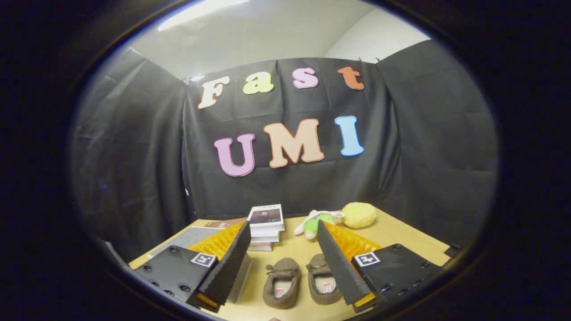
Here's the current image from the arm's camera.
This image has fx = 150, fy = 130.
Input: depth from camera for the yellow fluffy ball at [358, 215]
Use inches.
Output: Depth: 22.0 in.
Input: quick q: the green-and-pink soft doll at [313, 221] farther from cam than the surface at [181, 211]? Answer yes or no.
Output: no
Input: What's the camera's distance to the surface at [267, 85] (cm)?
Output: Depth: 93.9 cm.
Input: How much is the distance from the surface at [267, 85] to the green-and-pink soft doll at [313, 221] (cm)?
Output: roughly 106.7 cm
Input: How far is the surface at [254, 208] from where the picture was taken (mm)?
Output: It's 748 mm away.
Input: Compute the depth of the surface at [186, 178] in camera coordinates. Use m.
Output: Close to 0.925 m.
